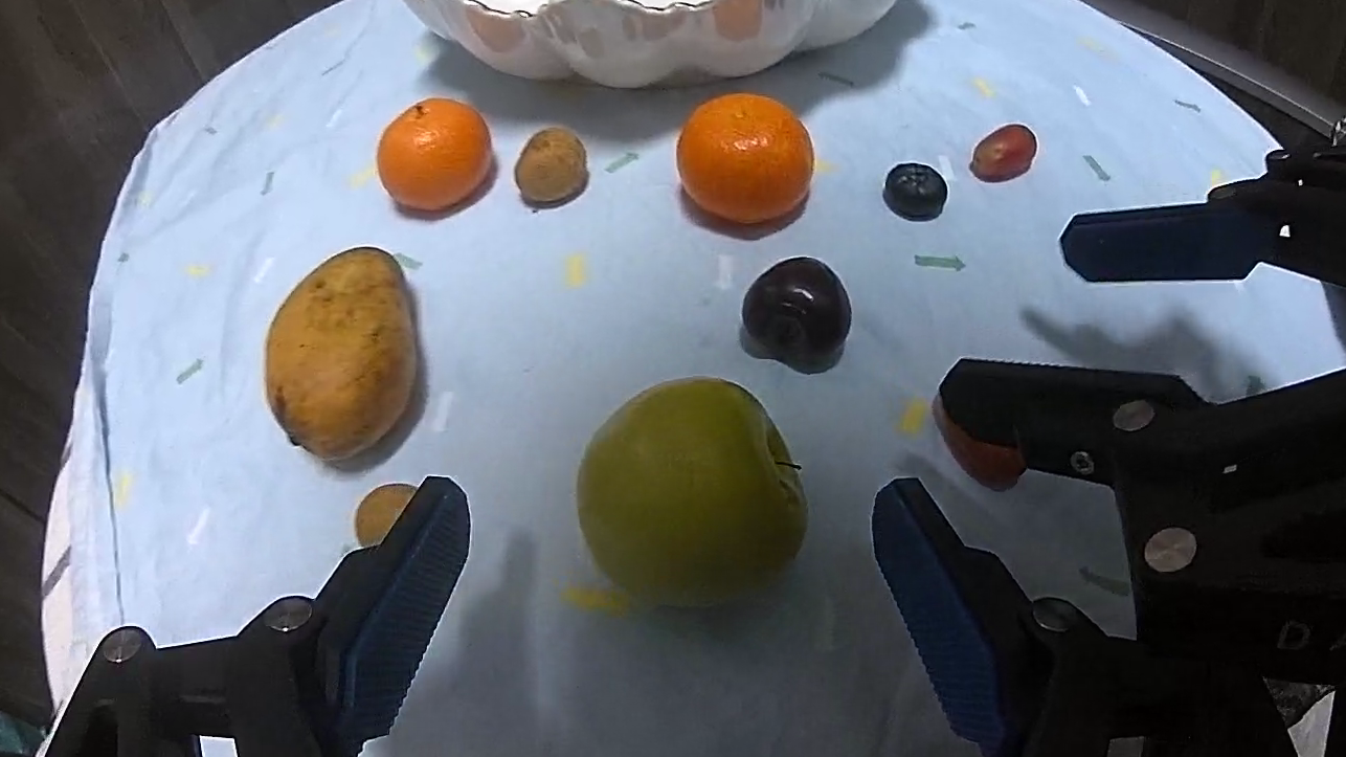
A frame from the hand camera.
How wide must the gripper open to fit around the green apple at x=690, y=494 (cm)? 4.2 centimetres
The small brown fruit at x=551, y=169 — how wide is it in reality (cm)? 2.5 centimetres
